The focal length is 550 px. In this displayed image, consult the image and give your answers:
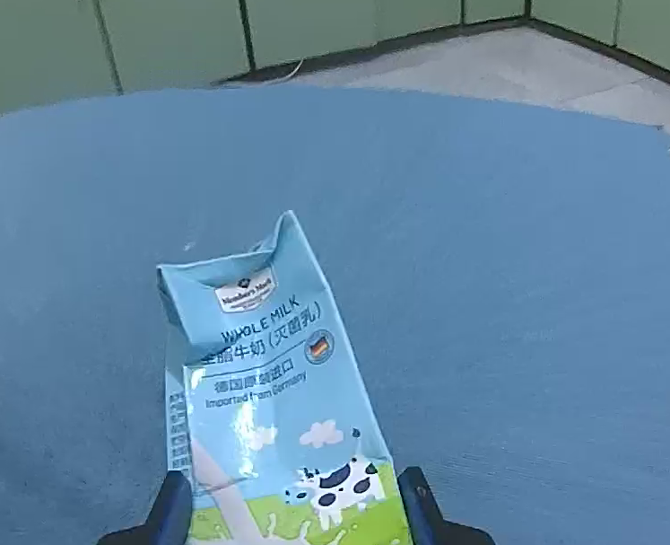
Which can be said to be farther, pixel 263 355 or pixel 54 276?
pixel 54 276

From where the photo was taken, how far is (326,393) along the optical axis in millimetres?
124

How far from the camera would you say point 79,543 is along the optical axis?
0.135 m

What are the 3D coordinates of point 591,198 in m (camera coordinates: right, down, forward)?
(0.124, -0.038, 0.246)

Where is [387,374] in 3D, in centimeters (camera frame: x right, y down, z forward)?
(1.7, 3.3, 17.7)

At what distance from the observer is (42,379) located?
0.185 metres

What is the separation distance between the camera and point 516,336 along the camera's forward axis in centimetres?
18.6

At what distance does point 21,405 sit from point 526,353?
182 millimetres

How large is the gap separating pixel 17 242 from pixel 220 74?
1.538 m

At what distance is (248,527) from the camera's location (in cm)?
10.1

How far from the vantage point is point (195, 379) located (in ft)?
0.449

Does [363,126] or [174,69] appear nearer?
[363,126]

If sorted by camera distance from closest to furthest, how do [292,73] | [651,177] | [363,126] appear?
[651,177], [363,126], [292,73]

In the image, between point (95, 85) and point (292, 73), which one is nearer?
point (95, 85)

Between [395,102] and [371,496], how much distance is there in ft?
0.923

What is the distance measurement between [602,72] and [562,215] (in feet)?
6.508

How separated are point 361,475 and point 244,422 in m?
0.032

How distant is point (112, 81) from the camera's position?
1.461 meters

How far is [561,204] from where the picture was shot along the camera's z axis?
0.800 ft

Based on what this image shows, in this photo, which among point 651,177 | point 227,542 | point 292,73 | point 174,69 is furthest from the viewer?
point 292,73

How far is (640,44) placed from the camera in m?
1.827

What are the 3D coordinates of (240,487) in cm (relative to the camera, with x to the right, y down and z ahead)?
(-2.0, 4.6, 11.0)

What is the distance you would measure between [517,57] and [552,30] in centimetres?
46.0
